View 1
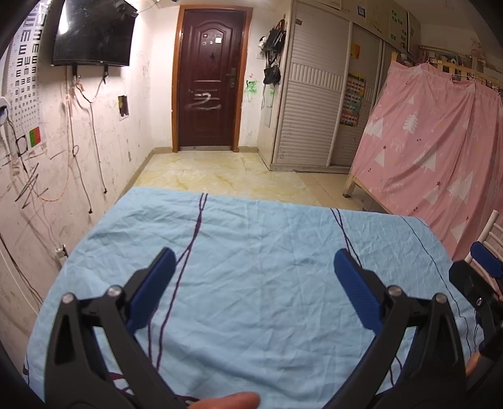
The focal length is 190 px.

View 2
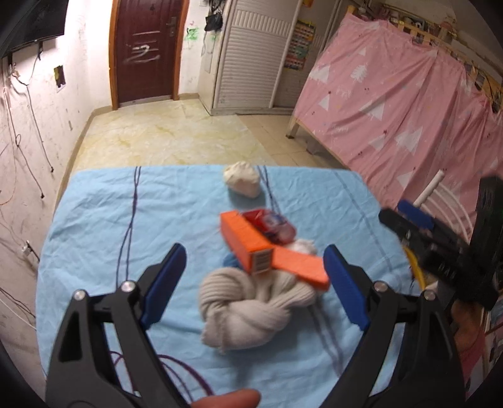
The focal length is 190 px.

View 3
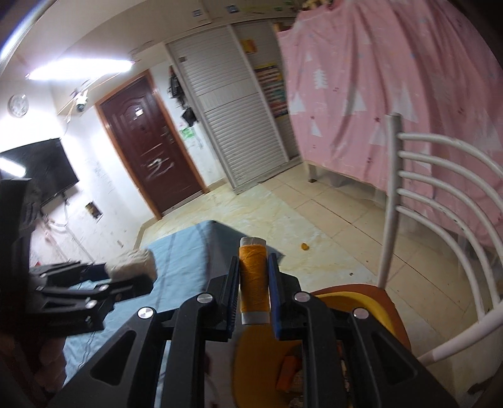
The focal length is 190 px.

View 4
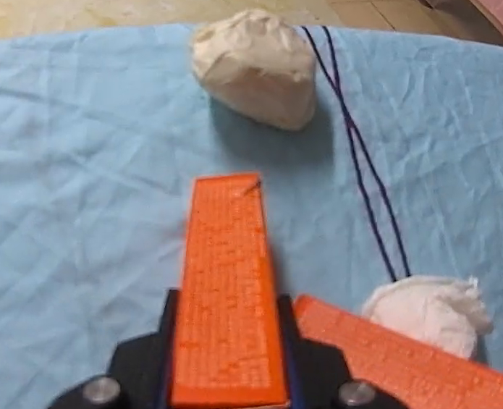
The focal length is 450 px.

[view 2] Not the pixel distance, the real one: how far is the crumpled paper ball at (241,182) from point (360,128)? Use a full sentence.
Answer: The direct distance between the crumpled paper ball at (241,182) and point (360,128) works out to 4.7 ft.
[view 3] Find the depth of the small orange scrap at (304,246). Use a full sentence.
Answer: The small orange scrap at (304,246) has a depth from the camera of 4.1 ft.
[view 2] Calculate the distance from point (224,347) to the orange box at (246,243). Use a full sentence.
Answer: Taking depth into account, point (224,347) and the orange box at (246,243) are 0.3 ft apart.
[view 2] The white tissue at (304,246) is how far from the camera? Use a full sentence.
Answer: The distance from the camera to the white tissue at (304,246) is 0.7 ft.
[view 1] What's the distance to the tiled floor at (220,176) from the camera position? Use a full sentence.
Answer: The tiled floor at (220,176) lies at roughly 6.5 ft from the camera.
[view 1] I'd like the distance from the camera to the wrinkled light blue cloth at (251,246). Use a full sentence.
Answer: Seen from the camera, the wrinkled light blue cloth at (251,246) lies at a depth of 0.7 ft.
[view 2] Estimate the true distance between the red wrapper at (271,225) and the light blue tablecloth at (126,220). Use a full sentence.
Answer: The red wrapper at (271,225) and the light blue tablecloth at (126,220) are 0.6 ft apart.
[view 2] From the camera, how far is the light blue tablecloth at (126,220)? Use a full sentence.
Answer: The light blue tablecloth at (126,220) sits 0.7 ft from the camera.
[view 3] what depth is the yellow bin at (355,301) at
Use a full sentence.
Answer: From the lens, the yellow bin at (355,301) is about 0.8 ft away.
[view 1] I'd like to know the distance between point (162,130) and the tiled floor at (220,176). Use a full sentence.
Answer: Point (162,130) and the tiled floor at (220,176) sit about 3.7 ft from each other.
